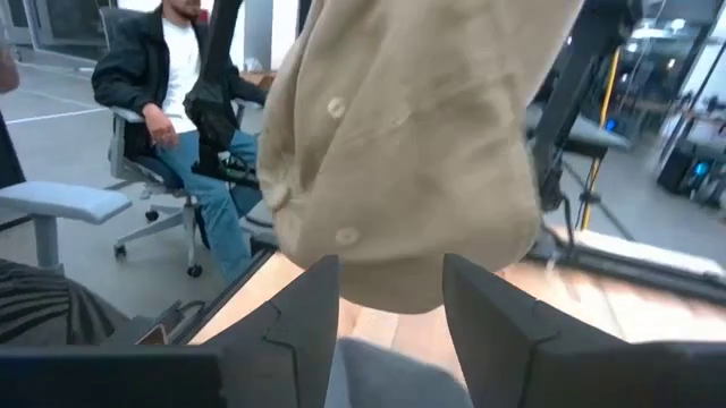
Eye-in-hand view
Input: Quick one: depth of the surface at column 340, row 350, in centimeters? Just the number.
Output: 32.0
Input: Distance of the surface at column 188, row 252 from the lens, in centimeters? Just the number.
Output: 188.0
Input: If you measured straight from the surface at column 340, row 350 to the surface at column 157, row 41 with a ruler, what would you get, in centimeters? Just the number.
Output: 151.4
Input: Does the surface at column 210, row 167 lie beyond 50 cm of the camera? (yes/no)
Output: Yes
